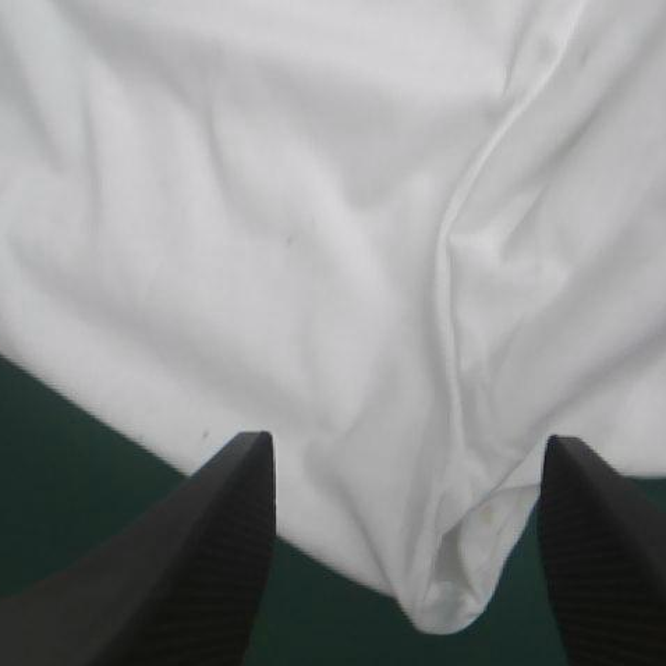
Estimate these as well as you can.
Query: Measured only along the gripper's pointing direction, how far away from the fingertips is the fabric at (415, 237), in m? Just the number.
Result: 0.118
